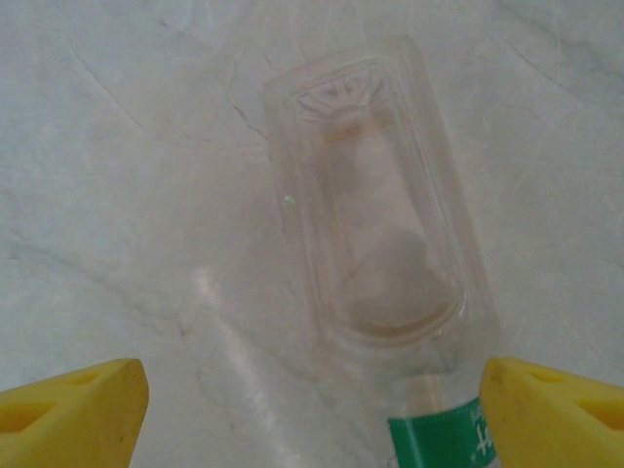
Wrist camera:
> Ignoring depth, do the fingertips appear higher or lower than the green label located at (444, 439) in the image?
higher
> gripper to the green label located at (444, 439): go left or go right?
right
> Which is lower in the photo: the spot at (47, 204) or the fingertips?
the fingertips
